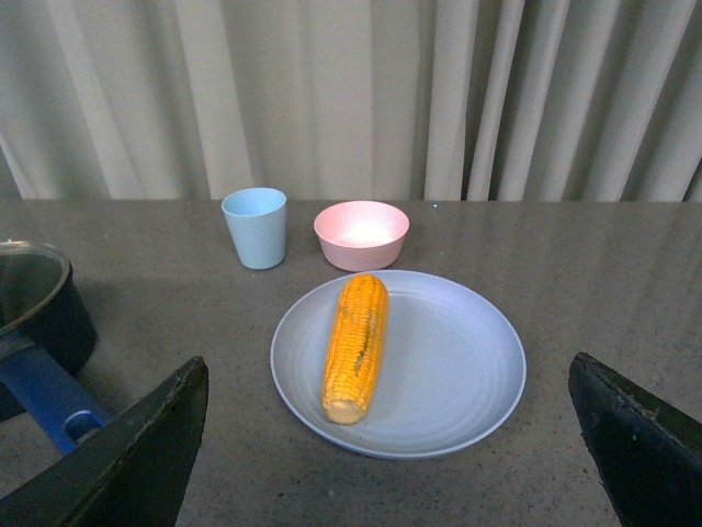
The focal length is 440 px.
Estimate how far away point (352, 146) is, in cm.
67.0
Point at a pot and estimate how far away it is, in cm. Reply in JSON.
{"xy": [47, 329], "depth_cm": 37.0}
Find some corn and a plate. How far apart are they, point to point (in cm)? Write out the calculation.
Corn: pixel (357, 343), depth: about 36.9 cm
Plate: pixel (452, 379), depth: about 39.2 cm
Offset in the image plane: about 9.3 cm
Depth offset = 39.2 - 36.9 = 2.3 cm
Straight-line distance = sqrt(offset in the image plane^2 + depth offset^2) = sqrt(9.3^2 + 2.3^2) = 9.6 cm
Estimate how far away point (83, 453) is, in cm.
6.8
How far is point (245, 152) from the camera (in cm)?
68.6
